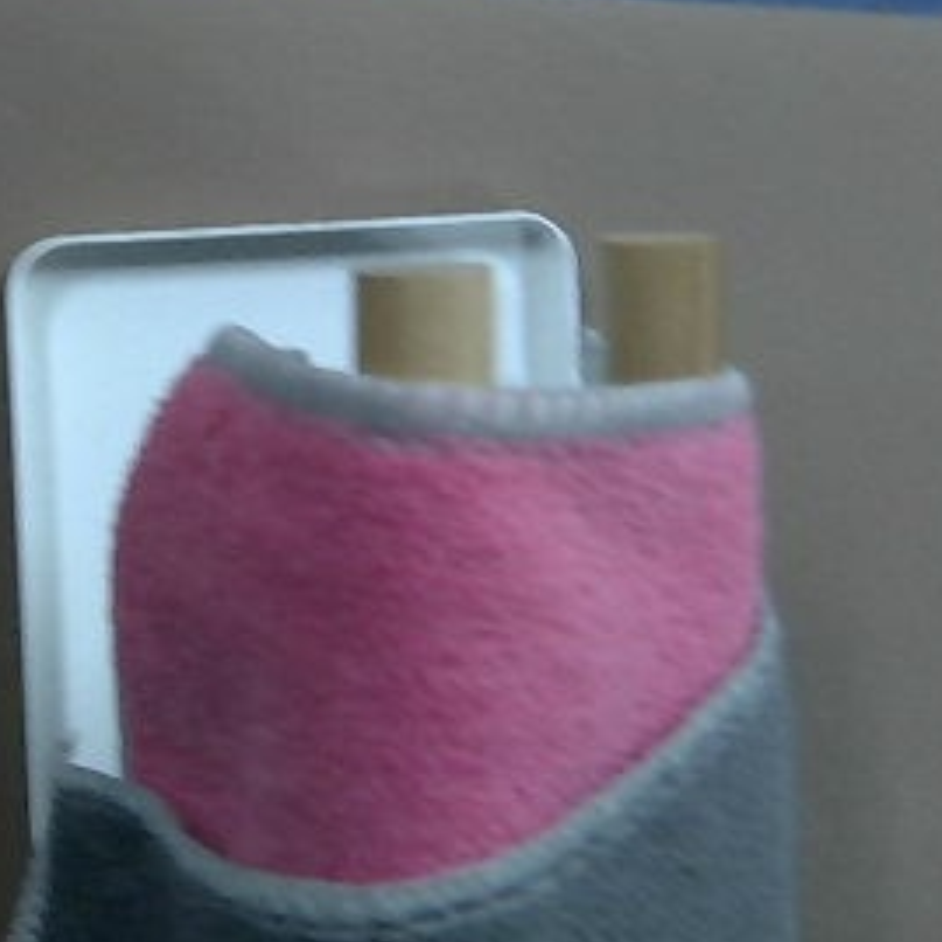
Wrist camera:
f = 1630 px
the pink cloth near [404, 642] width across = 4.7 cm
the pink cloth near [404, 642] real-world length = 7.6 cm
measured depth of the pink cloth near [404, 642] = 17.6 cm
